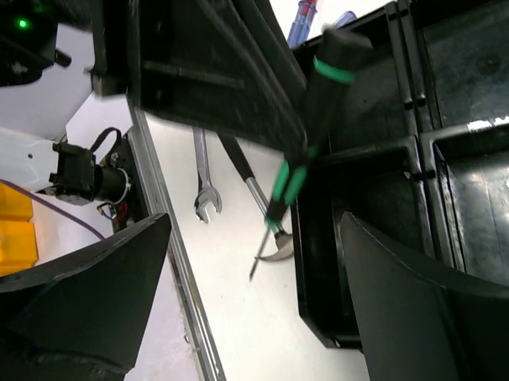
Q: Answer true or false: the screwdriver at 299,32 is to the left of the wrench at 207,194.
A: false
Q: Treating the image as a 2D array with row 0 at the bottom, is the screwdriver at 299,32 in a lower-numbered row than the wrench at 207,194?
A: no
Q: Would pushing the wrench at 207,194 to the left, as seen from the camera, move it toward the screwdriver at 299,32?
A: no
